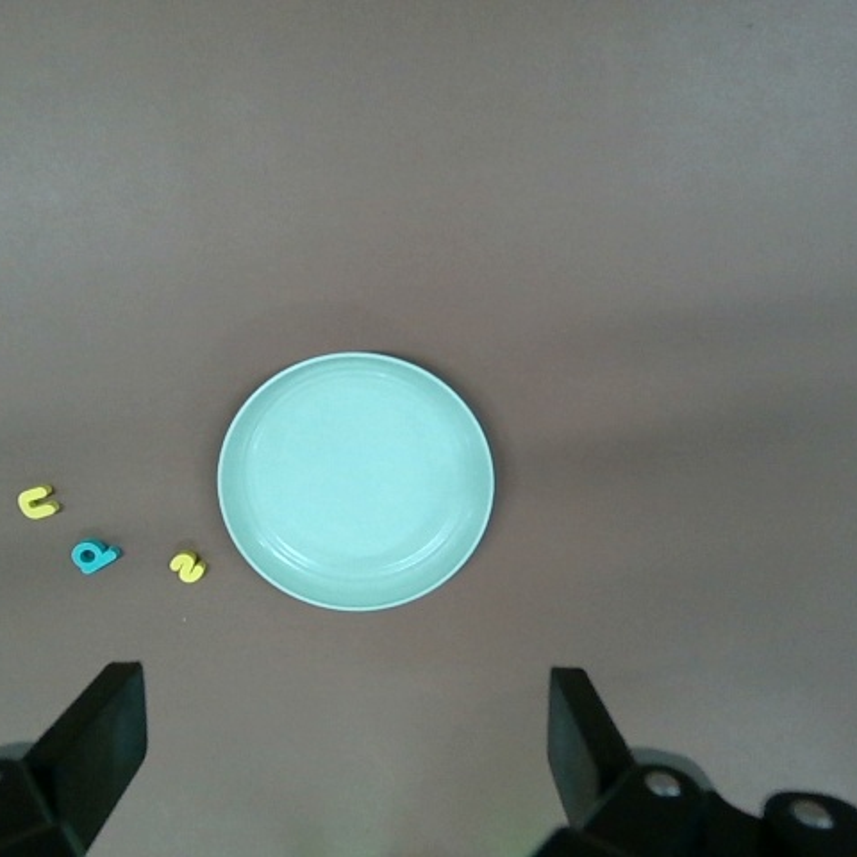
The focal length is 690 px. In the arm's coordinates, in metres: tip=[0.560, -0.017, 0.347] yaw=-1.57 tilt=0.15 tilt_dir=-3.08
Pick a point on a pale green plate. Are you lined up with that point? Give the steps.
Pale green plate: pixel (357, 484)
Where the gripper would land: (374, 390)
Offset right in the picture ≈ -0.014 m
Offset up in the picture ≈ -0.073 m
Picture right, in the arm's axes = (cos(yaw), sin(yaw)) = (cos(-1.57), sin(-1.57)) = (0.001, -1.000)
Picture up, in the arm's axes = (-sin(yaw), cos(yaw)) = (1.000, 0.001)
Move = offset right × picture right + offset up × picture up = -0.014 × (0.001, -1.000) + (-0.073) × (1.000, 0.001) = (-0.073, 0.014) m
Target = tip + move = (0.560, -0.017) + (-0.073, 0.014) = (0.487, -0.003) m
Length of the move = √((-0.073)² + 0.014²) = 0.074 m
Lined up (within 0.02 m)? 0.074 ≥ 0.02, so no
